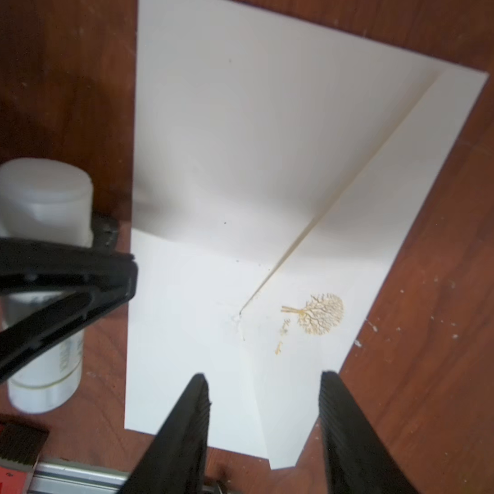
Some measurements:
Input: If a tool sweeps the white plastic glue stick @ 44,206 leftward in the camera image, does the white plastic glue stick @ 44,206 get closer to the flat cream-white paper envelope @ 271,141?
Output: no
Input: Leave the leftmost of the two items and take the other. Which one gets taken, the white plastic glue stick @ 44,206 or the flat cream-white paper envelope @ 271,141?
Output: the flat cream-white paper envelope
